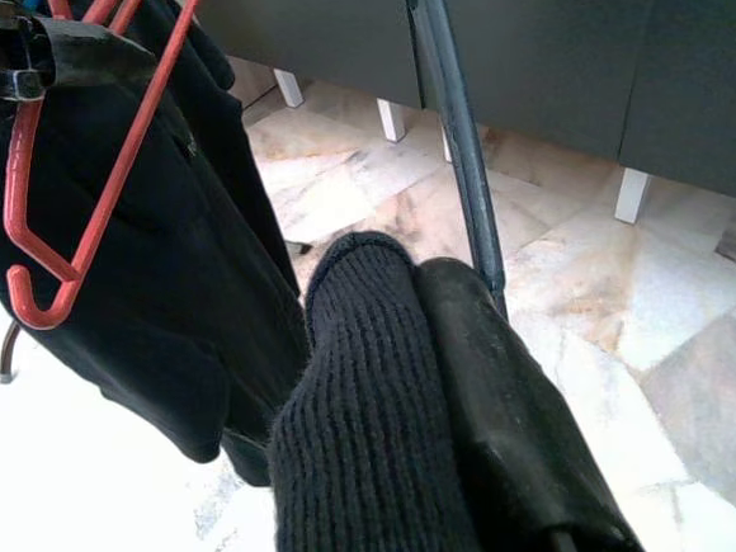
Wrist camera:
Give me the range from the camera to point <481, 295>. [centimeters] 7.9 cm
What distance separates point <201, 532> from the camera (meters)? 0.789 m
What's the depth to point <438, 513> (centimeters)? 6.7 cm
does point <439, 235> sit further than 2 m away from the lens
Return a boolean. false
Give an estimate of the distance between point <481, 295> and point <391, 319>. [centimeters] 1.9 cm
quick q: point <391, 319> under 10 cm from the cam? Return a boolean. true
